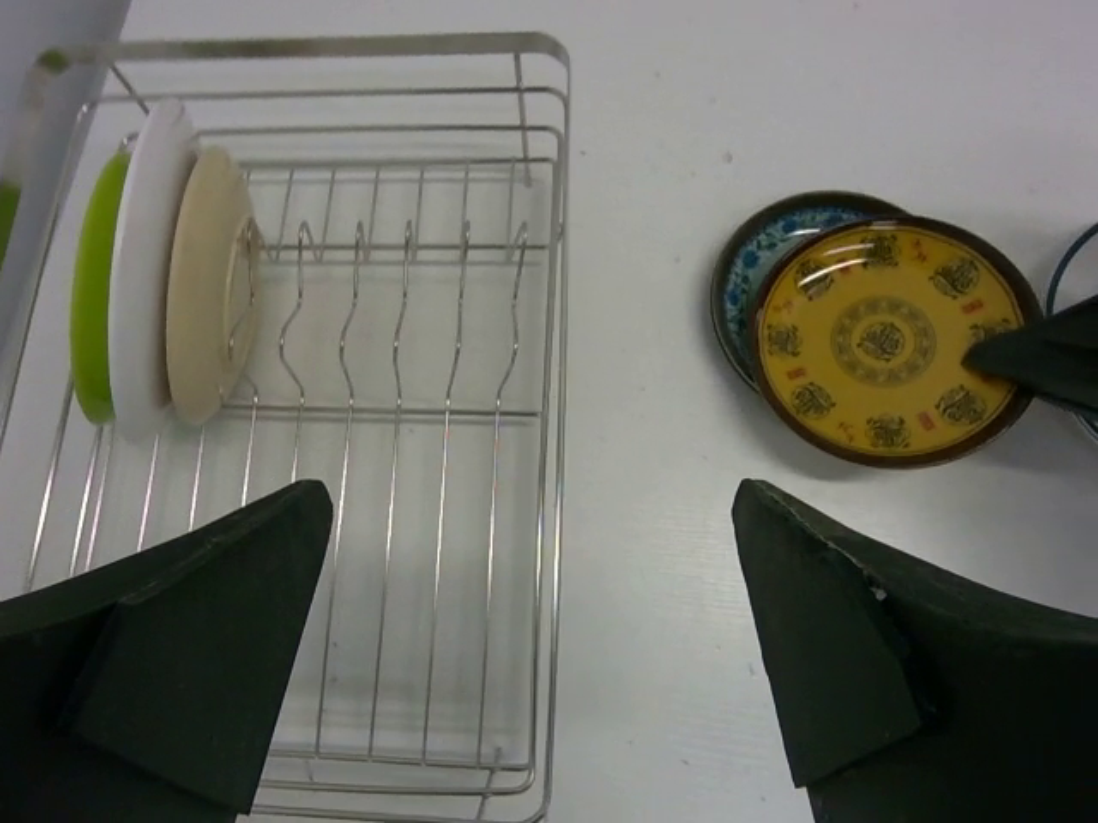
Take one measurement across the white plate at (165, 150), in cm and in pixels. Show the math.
Physical span ≈ 16.2 cm
Edge pixels: (128, 439), (166, 100)
Span in pixels = √((166 − 128)² + (439 − 100)²) = 341 px
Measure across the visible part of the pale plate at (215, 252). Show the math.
Physical span ≈ 14.2 cm
Edge pixels: (204, 421), (222, 149)
Span in pixels = √((222 − 204)² + (421 − 149)²) = 273 px
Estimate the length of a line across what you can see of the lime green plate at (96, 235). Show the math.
Physical span ≈ 12.3 cm
Edge pixels: (88, 418), (103, 169)
Span in pixels = √((103 − 88)² + (418 − 169)²) = 249 px
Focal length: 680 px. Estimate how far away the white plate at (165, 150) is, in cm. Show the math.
Depth = focal length × physical span ÷ span in pixels = 680 × 16.2 ÷ 341 = 32.3 cm
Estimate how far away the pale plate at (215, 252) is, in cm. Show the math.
Depth = focal length × physical span ÷ span in pixels = 680 × 14.2 ÷ 273 = 35.4 cm
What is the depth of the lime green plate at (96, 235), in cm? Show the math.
Depth = focal length × physical span ÷ span in pixels = 680 × 12.3 ÷ 249 = 33.6 cm
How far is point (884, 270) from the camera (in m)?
0.404
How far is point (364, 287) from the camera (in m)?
0.446
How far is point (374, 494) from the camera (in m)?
0.409
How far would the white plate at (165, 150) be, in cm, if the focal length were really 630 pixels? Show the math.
Depth = focal length × physical span ÷ span in pixels = 630 × 16.2 ÷ 341 = 29.9 cm
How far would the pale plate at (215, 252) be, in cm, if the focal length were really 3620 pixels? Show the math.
Depth = focal length × physical span ÷ span in pixels = 3620 × 14.2 ÷ 273 = 188.3 cm
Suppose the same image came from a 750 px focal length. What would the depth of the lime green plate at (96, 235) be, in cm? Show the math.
Depth = focal length × physical span ÷ span in pixels = 750 × 12.3 ÷ 249 = 37.0 cm
